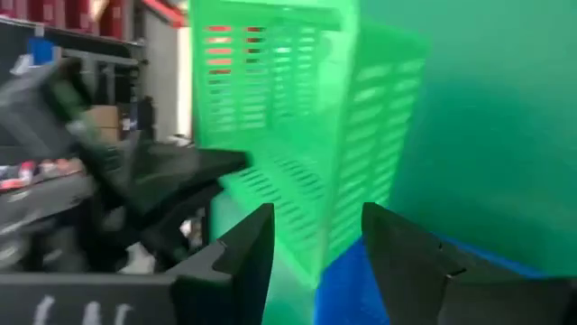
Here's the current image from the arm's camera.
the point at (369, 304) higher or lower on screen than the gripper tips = lower
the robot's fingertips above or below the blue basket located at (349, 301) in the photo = above
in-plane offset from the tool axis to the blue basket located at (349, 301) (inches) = 1.8 to the right / 6.5 down
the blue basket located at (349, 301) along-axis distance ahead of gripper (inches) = 4.6
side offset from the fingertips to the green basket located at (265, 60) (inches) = 1.2 to the left
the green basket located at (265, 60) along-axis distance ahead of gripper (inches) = 6.0
